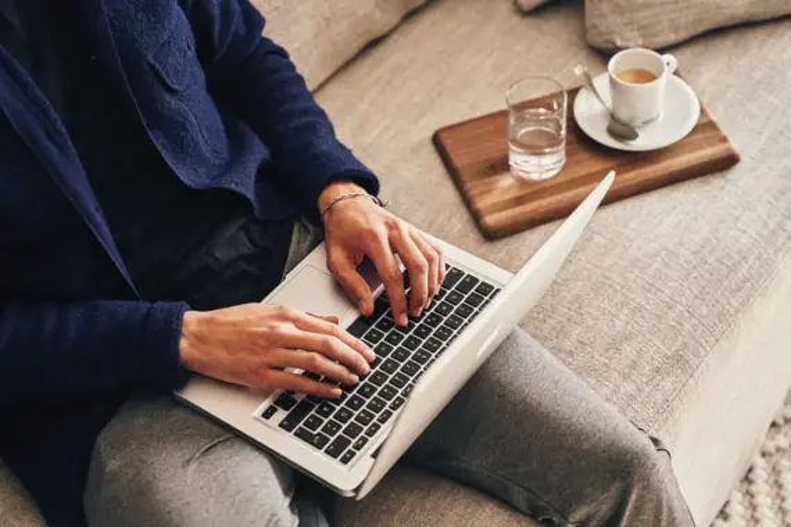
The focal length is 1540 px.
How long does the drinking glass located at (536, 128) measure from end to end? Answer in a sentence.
At full length, the drinking glass located at (536, 128) measures close to 0.12 metres.

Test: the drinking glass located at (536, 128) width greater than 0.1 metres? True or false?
false

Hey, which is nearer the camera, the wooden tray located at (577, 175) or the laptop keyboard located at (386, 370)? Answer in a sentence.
Out of the wooden tray located at (577, 175) and the laptop keyboard located at (386, 370), closest to the camera is the laptop keyboard.

